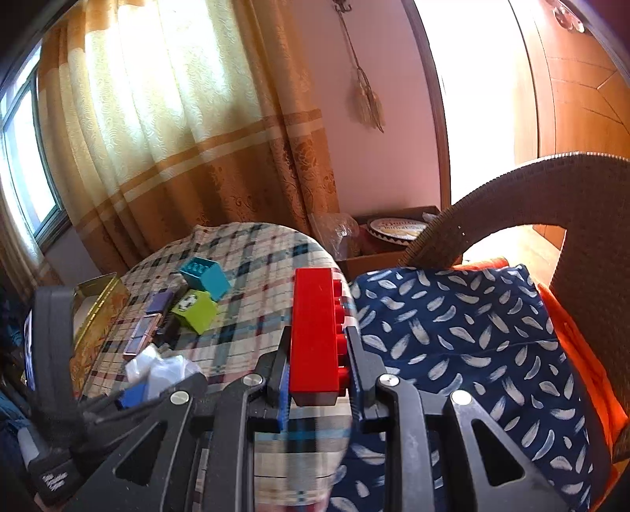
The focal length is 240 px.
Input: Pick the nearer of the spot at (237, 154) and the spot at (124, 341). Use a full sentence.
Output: Of the spot at (237, 154) and the spot at (124, 341), nearest the camera position is the spot at (124, 341).
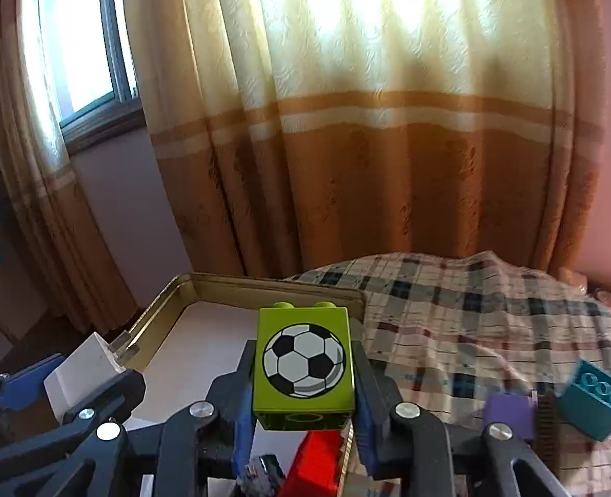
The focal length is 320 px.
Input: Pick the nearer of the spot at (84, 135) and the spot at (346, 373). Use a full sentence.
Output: Of the spot at (84, 135) and the spot at (346, 373), nearest the camera position is the spot at (346, 373).
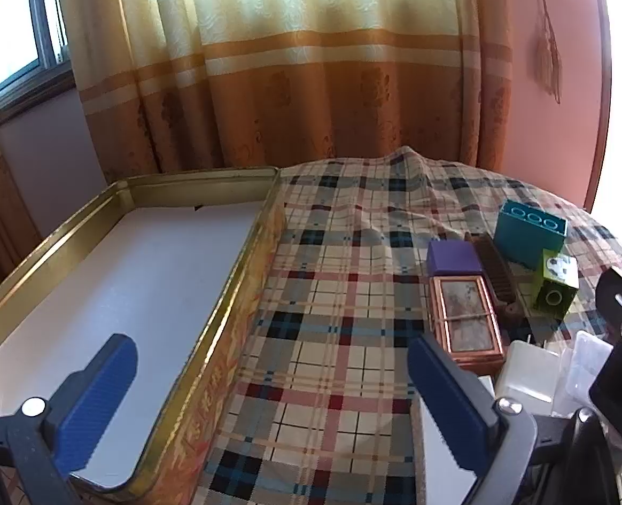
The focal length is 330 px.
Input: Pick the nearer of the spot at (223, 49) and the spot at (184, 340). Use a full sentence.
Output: Of the spot at (223, 49) and the spot at (184, 340), nearest the camera position is the spot at (184, 340).
